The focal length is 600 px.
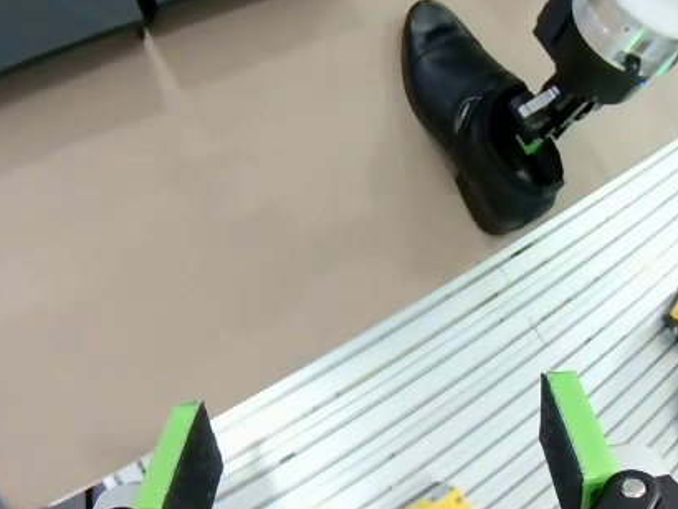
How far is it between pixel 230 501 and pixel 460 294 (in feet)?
1.181

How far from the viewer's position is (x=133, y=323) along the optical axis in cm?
48.5

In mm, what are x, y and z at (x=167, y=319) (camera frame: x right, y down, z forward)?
(-145, 56, 493)

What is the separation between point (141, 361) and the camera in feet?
1.571

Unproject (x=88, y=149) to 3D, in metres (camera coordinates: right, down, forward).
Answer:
(-0.230, -0.094, 0.511)

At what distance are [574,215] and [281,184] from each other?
451 millimetres

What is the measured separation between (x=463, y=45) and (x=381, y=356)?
35.2 cm

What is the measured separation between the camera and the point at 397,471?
2.114 feet

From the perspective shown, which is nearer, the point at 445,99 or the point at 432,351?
the point at 445,99

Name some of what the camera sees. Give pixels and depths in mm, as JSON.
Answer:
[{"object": "ridged metal rail", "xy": [498, 323], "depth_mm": 721}]

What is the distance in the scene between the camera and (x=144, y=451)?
460 millimetres

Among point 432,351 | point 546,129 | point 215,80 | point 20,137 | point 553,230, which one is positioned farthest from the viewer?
point 553,230

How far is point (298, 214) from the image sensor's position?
546 millimetres

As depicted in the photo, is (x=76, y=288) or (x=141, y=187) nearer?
(x=76, y=288)

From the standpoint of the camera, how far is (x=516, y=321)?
72.7 cm

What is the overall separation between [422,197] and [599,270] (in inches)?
13.71

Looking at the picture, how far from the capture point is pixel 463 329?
707 mm

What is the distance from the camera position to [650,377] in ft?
2.482
